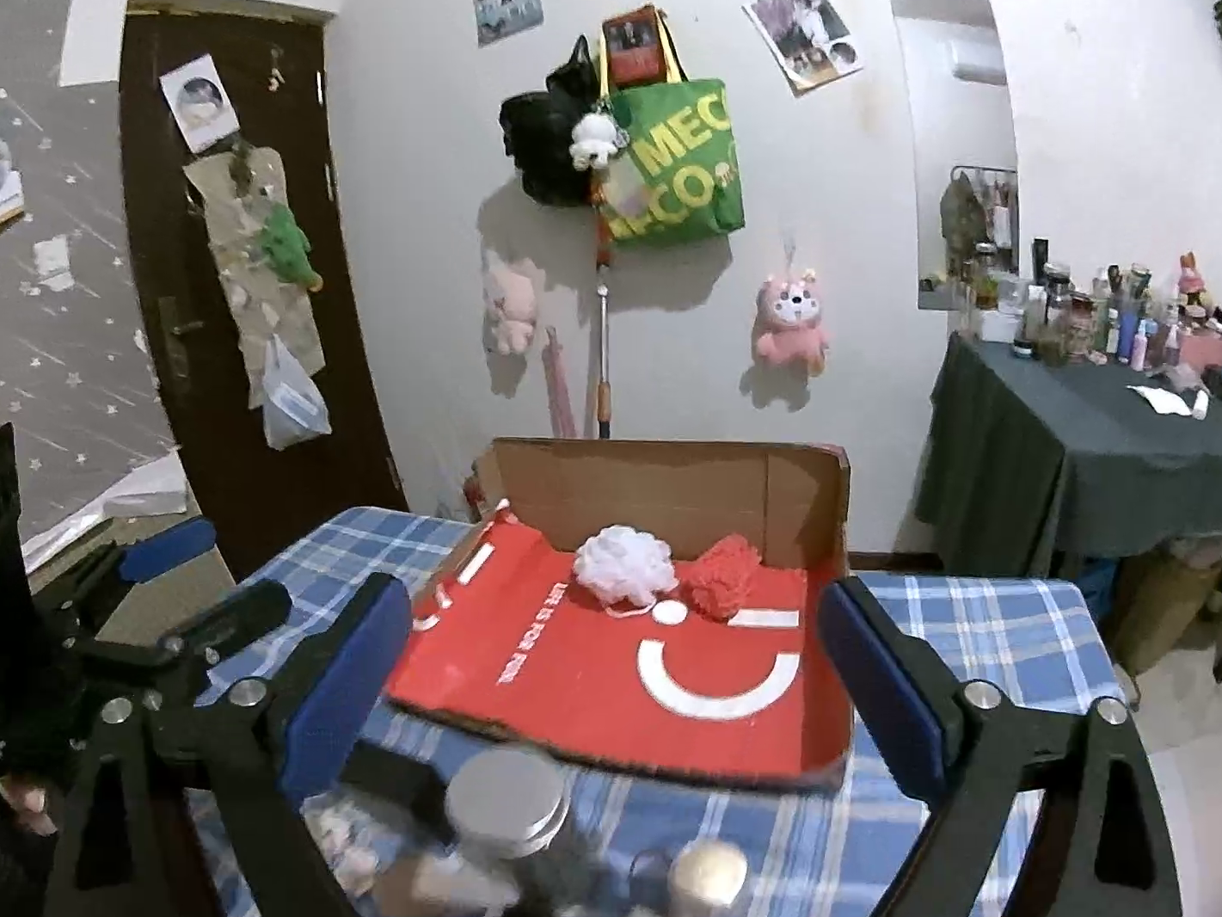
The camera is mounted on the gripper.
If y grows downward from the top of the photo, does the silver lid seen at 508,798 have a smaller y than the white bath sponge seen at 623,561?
No.

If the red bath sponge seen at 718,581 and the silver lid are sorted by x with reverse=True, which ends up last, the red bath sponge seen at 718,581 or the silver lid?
The silver lid.

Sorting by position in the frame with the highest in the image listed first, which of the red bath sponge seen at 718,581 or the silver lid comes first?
The red bath sponge.

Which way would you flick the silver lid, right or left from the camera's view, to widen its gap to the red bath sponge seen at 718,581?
Left.

